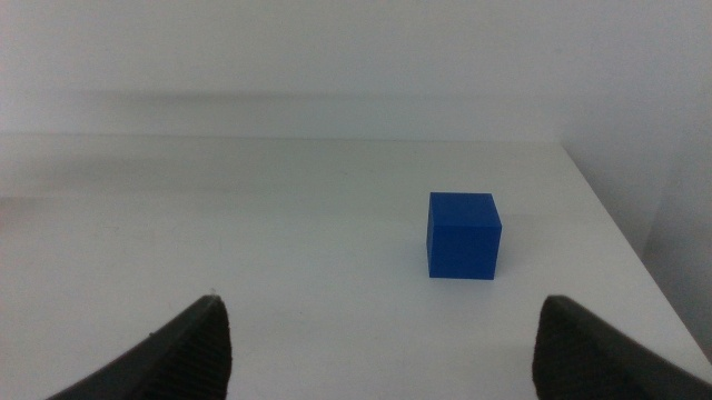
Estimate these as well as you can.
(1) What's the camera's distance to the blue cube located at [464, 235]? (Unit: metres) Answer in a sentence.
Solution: The camera sees the blue cube located at [464, 235] at a depth of 0.37 metres.
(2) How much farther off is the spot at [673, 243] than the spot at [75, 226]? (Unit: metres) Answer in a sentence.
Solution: From the viewpoint, the spot at [673, 243] is farther than the spot at [75, 226] by approximately 0.17 metres.
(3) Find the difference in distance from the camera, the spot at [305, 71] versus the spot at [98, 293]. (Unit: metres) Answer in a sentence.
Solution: The range offset of the spot at [305, 71] beyond the spot at [98, 293] is 0.23 metres.
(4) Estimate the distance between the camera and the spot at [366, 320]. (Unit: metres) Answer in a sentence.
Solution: In this image, the depth of the spot at [366, 320] is roughly 0.36 metres.
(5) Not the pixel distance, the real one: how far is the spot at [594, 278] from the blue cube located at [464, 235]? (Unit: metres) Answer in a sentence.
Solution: The Euclidean distance from the spot at [594, 278] to the blue cube located at [464, 235] measures 0.12 metres.
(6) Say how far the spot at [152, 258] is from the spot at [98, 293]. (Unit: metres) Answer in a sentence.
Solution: The actual distance between the spot at [152, 258] and the spot at [98, 293] is close to 0.05 metres.
